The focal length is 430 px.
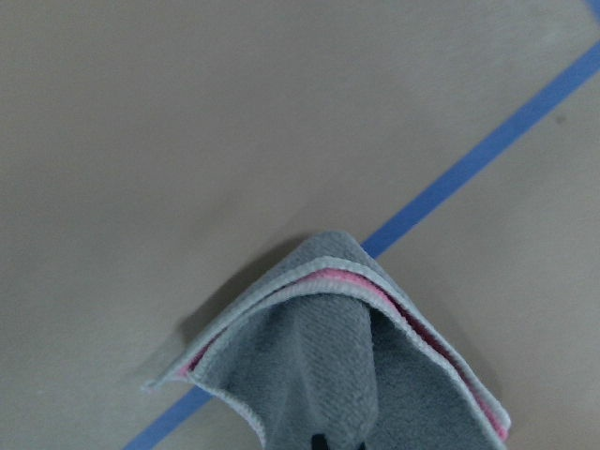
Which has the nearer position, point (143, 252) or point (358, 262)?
point (358, 262)

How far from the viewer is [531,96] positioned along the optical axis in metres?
0.210

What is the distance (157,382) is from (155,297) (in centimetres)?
4.5

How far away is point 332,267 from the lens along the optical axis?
0.562 ft

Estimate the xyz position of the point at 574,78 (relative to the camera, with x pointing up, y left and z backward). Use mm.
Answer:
(71, -132, -209)

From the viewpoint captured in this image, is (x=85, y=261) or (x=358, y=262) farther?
(x=85, y=261)

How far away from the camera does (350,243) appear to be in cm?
18.5

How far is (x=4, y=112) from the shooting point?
192mm

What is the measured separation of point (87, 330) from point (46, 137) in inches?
3.71

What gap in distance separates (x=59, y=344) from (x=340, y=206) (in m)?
0.155

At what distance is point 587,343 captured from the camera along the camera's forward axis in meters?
0.239

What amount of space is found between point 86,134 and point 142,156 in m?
0.026

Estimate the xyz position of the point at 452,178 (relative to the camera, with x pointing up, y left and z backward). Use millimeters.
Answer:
(22, -75, -214)

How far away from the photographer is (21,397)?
0.717 ft

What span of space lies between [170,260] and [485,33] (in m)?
0.184

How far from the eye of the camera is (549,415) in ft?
0.809

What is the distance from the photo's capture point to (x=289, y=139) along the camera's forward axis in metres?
0.204

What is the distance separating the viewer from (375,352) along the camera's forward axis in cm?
18.9

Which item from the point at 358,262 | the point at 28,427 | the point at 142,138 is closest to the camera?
the point at 358,262

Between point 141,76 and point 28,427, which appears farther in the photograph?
point 28,427

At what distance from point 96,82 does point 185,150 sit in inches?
1.88

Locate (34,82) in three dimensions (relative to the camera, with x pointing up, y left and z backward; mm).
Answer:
(62, 118, -190)

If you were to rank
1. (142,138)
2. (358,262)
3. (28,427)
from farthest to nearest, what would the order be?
(28,427) → (142,138) → (358,262)
